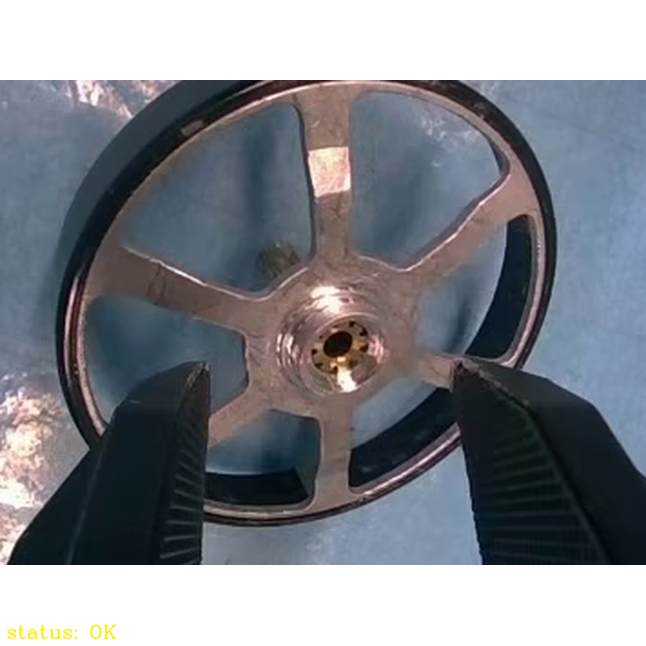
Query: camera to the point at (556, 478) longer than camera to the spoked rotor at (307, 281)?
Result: No.
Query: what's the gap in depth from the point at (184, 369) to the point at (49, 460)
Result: 3.0 centimeters, approximately.
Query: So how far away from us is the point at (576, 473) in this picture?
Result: It's 7.3 centimeters away.
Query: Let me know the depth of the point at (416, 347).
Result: Its depth is about 12.1 centimeters.
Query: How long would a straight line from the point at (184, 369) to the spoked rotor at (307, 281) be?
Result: I'd say 2.5 centimeters.
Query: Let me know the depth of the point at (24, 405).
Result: About 12.1 centimeters from the camera.
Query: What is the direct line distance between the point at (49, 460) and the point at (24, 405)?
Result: I'd say 1.1 centimeters.
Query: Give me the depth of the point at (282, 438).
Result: It's 13.1 centimeters away.
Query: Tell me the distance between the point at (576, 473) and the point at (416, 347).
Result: Somewhere around 5.0 centimeters.
